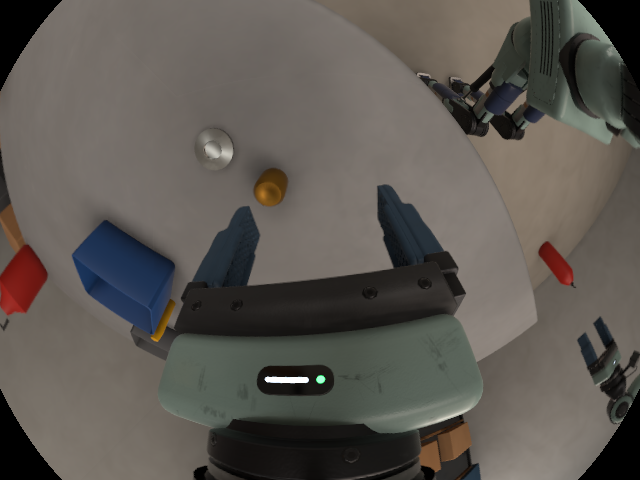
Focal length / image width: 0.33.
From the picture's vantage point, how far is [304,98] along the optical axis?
15.6 centimetres

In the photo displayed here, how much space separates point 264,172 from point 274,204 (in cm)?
3.4

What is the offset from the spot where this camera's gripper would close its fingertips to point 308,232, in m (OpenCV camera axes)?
(-0.009, 0.012, 0.094)

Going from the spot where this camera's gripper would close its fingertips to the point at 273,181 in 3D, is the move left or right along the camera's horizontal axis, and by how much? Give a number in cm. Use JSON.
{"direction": "left", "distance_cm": 3.6}

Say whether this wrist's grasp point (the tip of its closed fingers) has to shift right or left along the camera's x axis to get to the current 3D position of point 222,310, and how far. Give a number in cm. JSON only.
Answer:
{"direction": "left", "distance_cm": 2.9}

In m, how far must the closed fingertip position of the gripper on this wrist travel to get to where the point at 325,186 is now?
0.07

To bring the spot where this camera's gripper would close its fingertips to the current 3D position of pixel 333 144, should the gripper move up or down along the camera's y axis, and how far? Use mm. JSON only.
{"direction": "up", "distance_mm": 68}

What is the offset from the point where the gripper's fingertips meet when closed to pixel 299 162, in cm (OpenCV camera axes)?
(-1.6, -5.4, 4.2)

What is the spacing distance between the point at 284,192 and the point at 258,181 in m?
0.03

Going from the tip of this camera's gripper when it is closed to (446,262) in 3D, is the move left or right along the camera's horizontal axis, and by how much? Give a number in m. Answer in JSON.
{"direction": "right", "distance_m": 0.054}

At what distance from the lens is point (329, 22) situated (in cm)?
11.1

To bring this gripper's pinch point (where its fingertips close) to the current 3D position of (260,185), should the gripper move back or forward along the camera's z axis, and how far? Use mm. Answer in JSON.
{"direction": "forward", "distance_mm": 24}

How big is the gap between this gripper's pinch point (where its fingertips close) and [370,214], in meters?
0.10

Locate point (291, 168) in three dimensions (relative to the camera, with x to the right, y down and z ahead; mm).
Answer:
(-28, -70, 198)

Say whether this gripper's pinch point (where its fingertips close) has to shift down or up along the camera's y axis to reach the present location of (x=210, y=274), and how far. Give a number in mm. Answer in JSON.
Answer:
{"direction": "down", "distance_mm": 38}

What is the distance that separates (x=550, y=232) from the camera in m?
1.26

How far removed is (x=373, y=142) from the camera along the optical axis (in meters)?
0.18

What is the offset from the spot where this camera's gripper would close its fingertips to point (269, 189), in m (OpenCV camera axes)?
(-0.040, -0.024, 0.027)

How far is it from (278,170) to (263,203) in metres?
0.04

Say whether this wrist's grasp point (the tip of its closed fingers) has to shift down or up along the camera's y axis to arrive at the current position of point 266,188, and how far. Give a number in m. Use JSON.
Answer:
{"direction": "up", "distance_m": 0.024}
